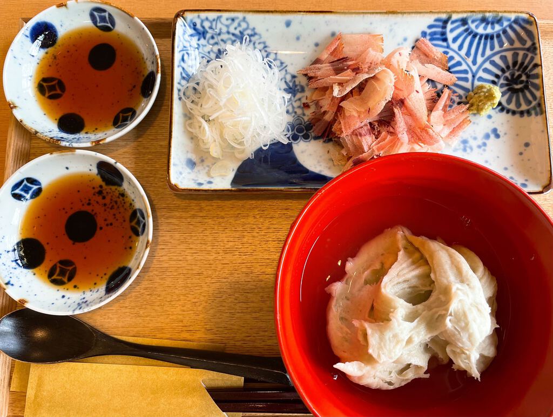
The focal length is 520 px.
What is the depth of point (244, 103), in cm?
31.6
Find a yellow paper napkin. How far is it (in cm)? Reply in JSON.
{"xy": [25, 368], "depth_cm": 29.4}
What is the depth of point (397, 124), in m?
0.30
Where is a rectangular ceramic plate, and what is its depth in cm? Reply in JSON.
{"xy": [312, 32], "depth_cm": 32.3}
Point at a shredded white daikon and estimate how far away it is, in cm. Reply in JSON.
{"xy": [236, 103], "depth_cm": 31.7}
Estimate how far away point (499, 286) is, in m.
0.25
